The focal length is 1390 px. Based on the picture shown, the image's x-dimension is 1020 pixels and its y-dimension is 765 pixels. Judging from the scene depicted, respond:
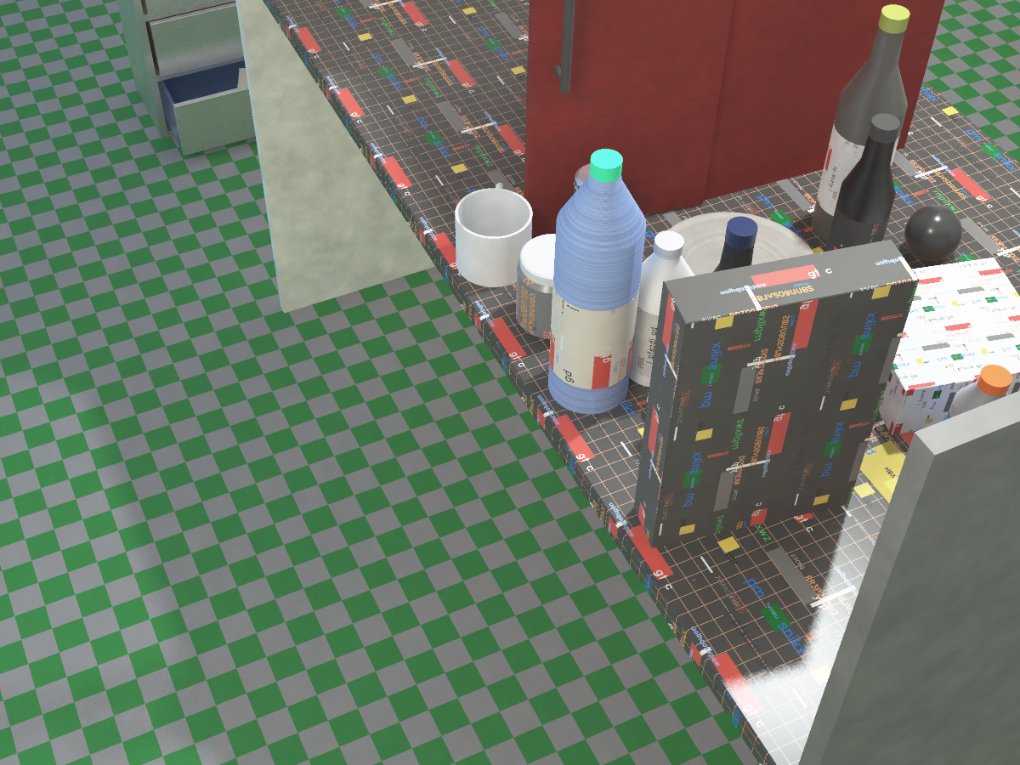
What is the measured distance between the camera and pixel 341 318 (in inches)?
106.22

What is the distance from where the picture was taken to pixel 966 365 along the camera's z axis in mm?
1460

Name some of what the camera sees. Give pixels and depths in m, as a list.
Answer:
- bottle [596,290]: 1.366 m
- mug [495,220]: 1.671 m

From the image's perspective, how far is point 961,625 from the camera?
1043 millimetres

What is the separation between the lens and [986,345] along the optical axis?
148.0cm

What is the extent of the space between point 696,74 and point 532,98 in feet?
0.643

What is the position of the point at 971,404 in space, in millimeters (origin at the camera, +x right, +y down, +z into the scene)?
(450, 21, 1357)

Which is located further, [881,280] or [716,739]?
[716,739]

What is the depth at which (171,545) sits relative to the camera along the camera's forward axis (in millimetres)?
2327

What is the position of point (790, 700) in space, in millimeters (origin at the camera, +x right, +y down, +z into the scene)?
(255, 290, 1268)

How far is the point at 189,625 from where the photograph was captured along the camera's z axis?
2.221 m

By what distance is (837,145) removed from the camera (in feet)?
5.274

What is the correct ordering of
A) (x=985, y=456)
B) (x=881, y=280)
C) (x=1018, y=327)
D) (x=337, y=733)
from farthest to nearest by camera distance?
(x=337, y=733), (x=1018, y=327), (x=881, y=280), (x=985, y=456)

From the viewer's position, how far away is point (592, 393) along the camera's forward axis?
1.477 meters

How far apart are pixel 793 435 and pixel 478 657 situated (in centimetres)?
101.1

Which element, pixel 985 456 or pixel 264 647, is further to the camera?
pixel 264 647

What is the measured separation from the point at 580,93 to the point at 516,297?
239 mm

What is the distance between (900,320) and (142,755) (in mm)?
1367
